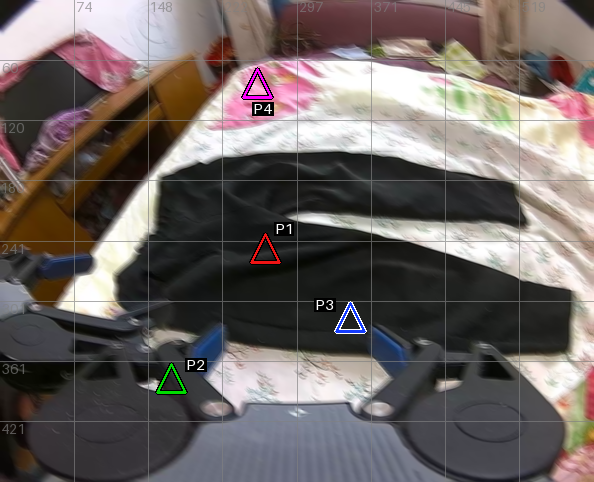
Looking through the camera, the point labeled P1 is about 43.1 cm away.
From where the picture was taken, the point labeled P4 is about 85.7 cm away.
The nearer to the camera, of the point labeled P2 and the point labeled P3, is the point labeled P2.
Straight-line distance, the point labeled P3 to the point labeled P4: 91.3 cm.
